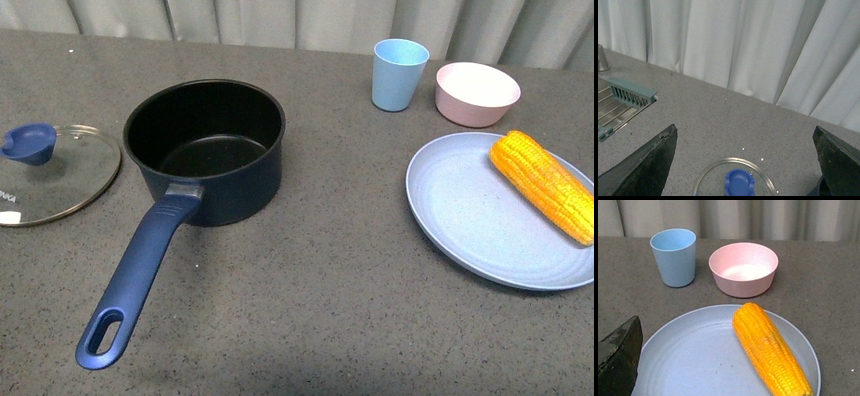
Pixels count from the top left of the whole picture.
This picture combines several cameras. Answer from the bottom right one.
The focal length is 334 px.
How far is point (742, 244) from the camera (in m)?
0.632
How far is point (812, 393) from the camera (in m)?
0.357
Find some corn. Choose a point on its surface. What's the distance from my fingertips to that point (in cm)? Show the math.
Where the fingertips would meet: pixel (770, 324), depth: about 10.0 cm
Corn: pixel (774, 356), depth: about 38.5 cm
Forward = object depth - fingertip depth = 38.5 - 10.0 = 28.5 cm
Right of the fingertips: about 2.7 cm
Down from the fingertips: about 10.1 cm
Distance = sqrt(forward^2 + right^2 + down^2) = sqrt(28.5^2 + 2.7^2 + 10.1^2) = 30.4 cm
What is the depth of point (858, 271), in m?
0.623
